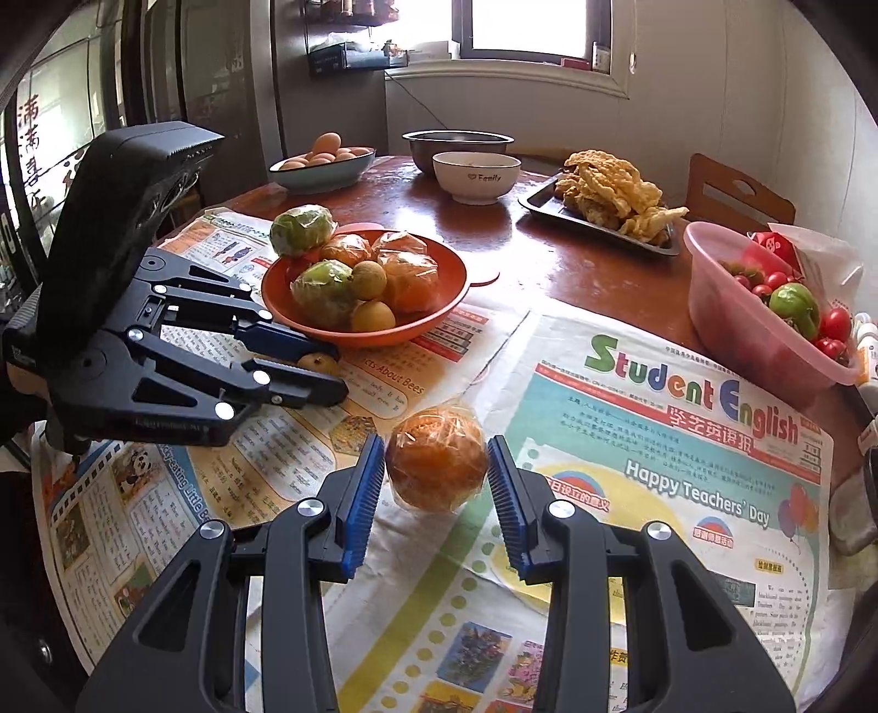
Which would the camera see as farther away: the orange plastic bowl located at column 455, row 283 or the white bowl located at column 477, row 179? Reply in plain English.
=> Between the orange plastic bowl located at column 455, row 283 and the white bowl located at column 477, row 179, the more distant from the lens is the white bowl.
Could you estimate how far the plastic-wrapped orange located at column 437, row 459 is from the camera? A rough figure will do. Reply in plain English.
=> The range from the camera to the plastic-wrapped orange located at column 437, row 459 is 10 cm.
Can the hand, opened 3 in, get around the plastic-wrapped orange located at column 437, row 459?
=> Yes.
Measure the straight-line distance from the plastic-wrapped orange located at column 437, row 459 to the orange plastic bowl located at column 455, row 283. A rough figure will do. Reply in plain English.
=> The plastic-wrapped orange located at column 437, row 459 and the orange plastic bowl located at column 455, row 283 sit about 14 cm from each other.
